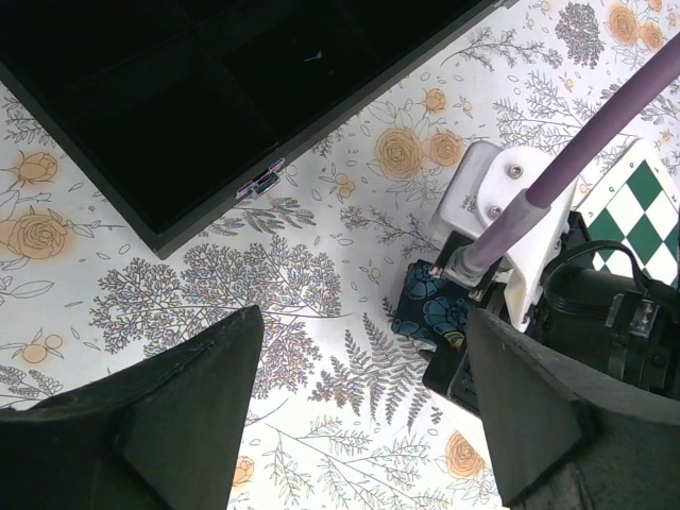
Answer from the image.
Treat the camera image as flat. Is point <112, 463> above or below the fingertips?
below
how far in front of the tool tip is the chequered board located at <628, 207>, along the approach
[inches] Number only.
9.2
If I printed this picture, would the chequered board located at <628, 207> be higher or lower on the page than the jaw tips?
higher
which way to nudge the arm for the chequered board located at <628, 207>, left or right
right
